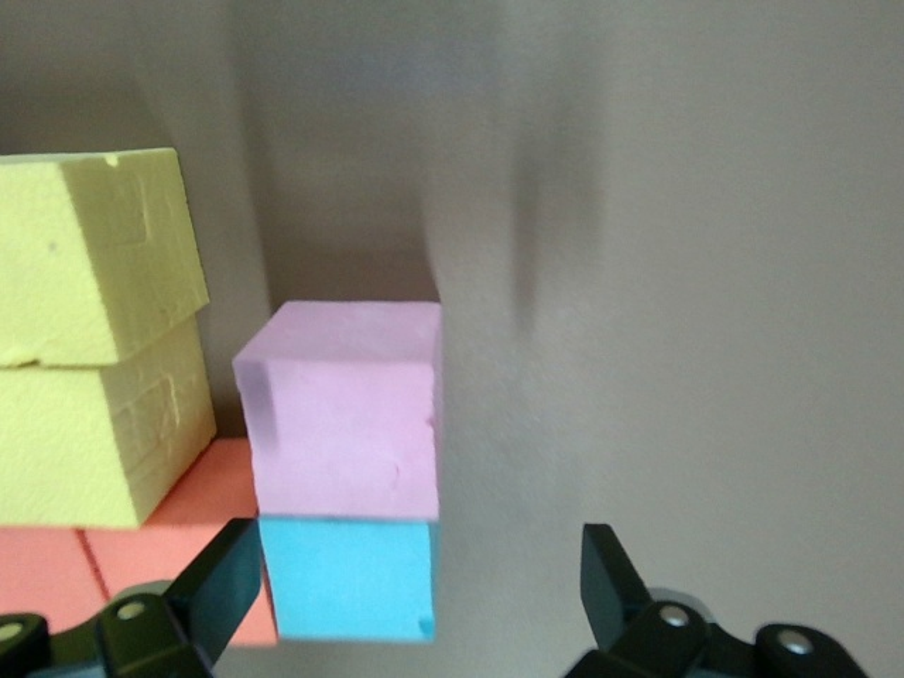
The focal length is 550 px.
1. How do I reposition the tool tip sideways and up or down so it's aimed at the small matte pink foam cube at [348, 418]?
23 mm to the left, 39 mm up
2. left shift needed to align gripper with the light blue foam cube at [351, 577]? Return a boolean.
True
3. Going 10 mm along the direction the fingers point: short of the light blue foam cube at [351, 577] still? Return a boolean.
True
4. please estimate depth for the small matte pink foam cube at [348, 418]
167 mm
